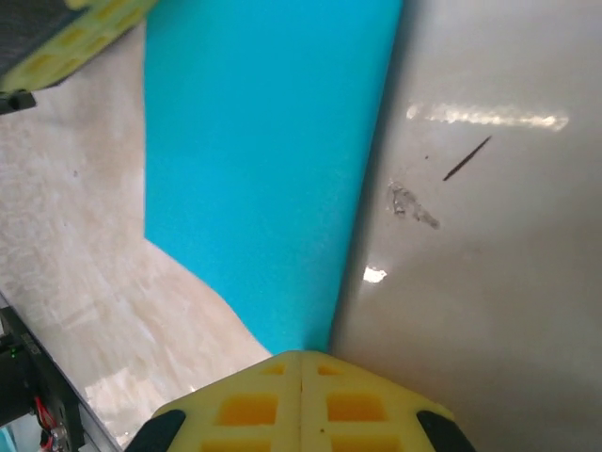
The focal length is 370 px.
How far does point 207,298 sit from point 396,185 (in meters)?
0.08

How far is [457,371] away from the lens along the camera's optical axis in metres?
0.07

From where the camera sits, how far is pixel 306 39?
0.244 ft

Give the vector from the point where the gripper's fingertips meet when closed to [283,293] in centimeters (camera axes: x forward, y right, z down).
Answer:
(0.4, -0.5, -1.9)

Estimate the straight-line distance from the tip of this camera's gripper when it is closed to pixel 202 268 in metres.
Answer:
0.05

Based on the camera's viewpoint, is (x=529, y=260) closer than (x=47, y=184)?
Yes

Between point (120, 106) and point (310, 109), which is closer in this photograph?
point (310, 109)

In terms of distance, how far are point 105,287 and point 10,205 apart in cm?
17.6

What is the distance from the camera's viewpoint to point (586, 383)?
5.8 centimetres

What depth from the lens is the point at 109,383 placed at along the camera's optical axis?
21.8 cm

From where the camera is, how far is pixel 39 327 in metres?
0.32

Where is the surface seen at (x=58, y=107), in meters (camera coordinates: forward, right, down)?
(0.183, -0.121, -0.061)

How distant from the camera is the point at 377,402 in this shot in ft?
0.23

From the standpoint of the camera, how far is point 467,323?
6.9cm

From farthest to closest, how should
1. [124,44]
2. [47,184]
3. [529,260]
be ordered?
[47,184], [124,44], [529,260]

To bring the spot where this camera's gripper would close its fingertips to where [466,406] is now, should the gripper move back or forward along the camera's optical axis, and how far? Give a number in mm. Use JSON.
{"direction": "back", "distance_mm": 21}

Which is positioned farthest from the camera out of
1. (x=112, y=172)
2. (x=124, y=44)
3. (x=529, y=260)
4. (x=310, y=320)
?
(x=112, y=172)

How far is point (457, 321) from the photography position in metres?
0.07

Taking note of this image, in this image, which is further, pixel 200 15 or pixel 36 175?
pixel 36 175

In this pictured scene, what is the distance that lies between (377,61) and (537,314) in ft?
0.17

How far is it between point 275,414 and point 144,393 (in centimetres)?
14.3

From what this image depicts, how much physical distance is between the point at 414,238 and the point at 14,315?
43.9cm

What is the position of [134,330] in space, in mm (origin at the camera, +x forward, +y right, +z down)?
(176, -80, 48)

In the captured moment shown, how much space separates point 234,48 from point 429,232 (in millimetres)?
62

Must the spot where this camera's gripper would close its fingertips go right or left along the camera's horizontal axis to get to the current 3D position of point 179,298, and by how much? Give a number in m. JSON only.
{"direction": "left", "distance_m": 0.047}

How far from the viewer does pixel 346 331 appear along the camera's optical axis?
0.09m

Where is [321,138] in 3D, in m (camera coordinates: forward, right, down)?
(0.077, 0.004, -0.019)
